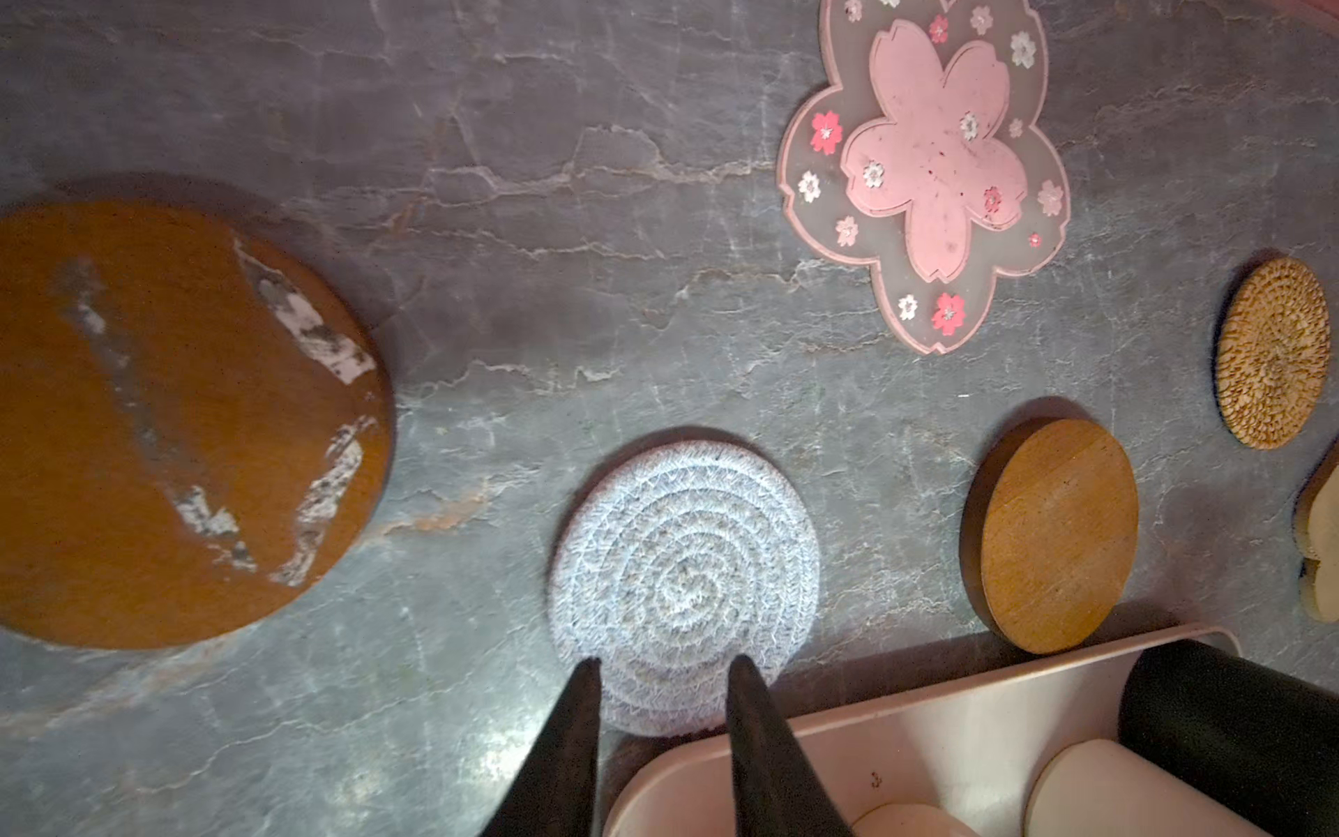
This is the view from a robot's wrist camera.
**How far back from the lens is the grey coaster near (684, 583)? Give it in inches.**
It's 7.1 inches away.

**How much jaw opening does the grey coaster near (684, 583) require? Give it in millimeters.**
Approximately 108 millimeters.

